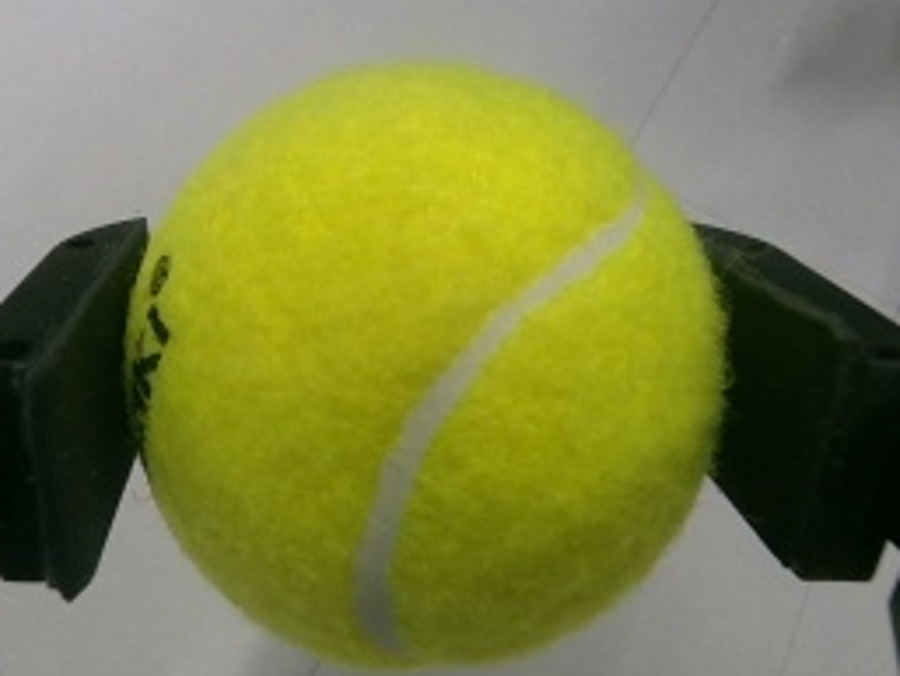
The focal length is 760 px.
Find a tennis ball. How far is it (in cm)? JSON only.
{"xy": [425, 330], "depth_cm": 5.4}
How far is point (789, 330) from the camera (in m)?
0.082
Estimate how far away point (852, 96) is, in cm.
26.9
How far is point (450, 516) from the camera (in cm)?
5.8
